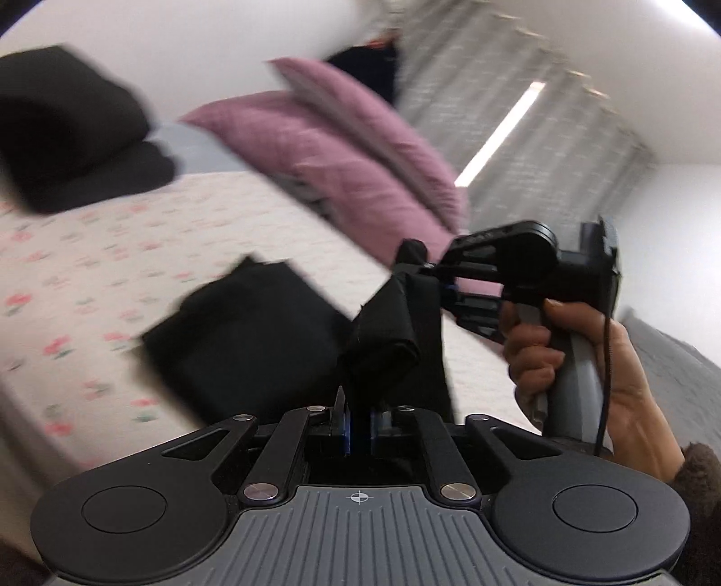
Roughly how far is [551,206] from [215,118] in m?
2.453

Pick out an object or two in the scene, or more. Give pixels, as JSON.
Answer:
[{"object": "black pants", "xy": [253, 334]}, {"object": "cherry-print bed sheet", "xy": [68, 280]}]

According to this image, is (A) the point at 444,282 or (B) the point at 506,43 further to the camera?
(B) the point at 506,43

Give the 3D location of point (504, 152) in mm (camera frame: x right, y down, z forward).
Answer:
(1085, -1178, 2158)

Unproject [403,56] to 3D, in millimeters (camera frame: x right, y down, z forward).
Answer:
(331, -1925, 2004)

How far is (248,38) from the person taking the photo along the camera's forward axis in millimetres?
1105

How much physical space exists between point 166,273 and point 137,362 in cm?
10.4

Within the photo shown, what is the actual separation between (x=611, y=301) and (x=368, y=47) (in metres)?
2.577

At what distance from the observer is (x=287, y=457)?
0.222ft

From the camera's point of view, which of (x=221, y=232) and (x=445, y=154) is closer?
(x=221, y=232)

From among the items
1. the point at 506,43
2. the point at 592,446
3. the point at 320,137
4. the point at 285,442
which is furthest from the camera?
the point at 506,43

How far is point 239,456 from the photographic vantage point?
72mm

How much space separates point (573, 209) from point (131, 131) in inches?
111.22

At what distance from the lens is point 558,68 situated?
1.790 metres

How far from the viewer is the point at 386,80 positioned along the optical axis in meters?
1.968

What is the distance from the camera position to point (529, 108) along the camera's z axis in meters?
1.998

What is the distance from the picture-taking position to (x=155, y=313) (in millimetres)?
210

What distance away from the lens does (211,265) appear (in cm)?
30.0
